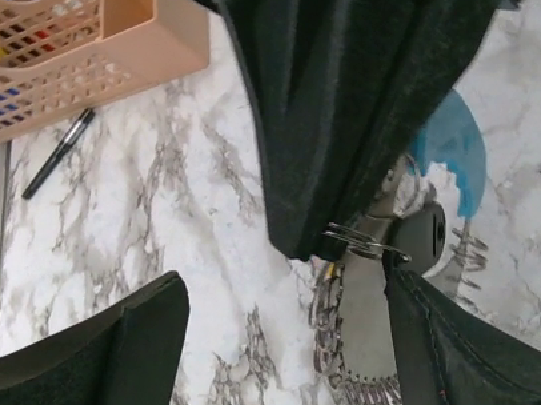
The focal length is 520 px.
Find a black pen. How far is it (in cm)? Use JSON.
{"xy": [81, 124], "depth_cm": 59.0}
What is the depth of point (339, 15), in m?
0.114
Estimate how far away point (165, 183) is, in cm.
53.0
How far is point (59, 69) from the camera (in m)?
0.524
